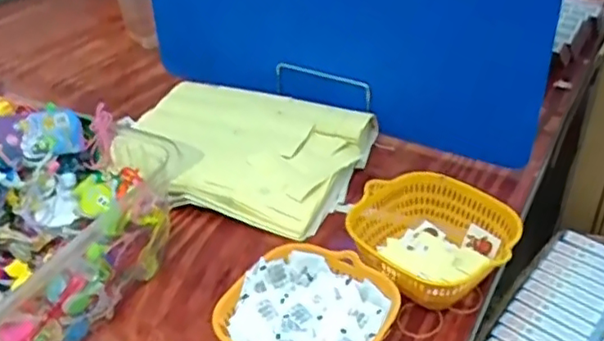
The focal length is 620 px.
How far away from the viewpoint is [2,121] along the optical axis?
24.12 inches

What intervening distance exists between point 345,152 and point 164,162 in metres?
0.25

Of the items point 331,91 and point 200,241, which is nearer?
point 200,241

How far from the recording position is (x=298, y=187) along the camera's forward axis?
0.73 meters

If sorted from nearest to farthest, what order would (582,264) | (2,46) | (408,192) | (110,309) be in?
(110,309) < (408,192) < (582,264) < (2,46)

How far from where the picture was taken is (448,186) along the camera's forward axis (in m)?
0.67

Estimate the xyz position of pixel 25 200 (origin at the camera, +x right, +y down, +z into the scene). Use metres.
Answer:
(-0.275, 0.030, 0.620)

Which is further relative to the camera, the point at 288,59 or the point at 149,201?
the point at 288,59

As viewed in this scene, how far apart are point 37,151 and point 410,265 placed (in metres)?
0.40

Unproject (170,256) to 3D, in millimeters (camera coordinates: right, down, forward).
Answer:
(-143, 94, 677)

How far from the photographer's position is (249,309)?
0.55 meters

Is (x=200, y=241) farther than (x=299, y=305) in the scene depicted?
Yes

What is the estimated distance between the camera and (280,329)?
0.54 meters

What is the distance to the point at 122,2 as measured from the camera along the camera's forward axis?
1056 millimetres

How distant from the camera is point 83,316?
22.55 inches

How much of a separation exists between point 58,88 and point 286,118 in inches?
13.65

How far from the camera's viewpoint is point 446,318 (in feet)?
1.97

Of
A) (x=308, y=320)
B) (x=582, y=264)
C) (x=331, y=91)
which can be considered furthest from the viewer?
(x=331, y=91)

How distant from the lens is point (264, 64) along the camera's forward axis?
3.018ft

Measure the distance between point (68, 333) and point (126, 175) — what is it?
16.3cm

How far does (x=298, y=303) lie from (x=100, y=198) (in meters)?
0.22

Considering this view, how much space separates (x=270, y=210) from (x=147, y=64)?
52.2 centimetres

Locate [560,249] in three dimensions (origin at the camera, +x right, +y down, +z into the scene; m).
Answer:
(0.335, 0.103, 0.808)
